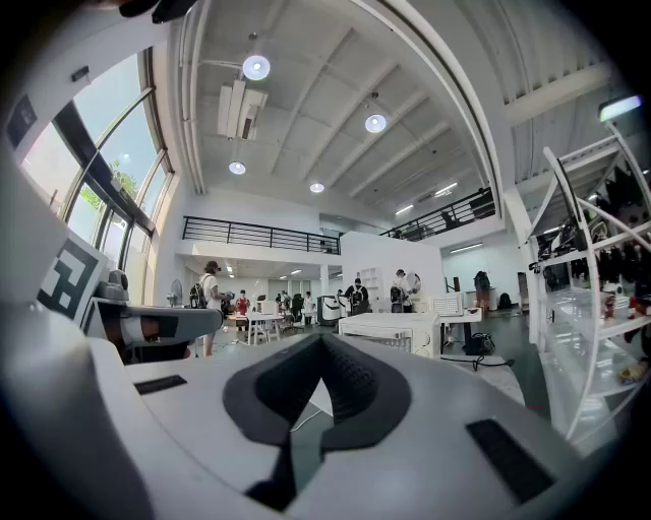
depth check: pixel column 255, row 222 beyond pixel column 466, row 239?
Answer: Yes.
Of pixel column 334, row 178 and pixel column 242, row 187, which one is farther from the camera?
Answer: pixel column 334, row 178
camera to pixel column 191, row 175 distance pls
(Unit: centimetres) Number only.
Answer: 365
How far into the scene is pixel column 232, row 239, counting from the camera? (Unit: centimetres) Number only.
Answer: 469
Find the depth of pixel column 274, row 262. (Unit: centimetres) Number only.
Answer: 535
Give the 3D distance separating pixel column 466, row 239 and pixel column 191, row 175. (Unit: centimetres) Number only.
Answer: 865
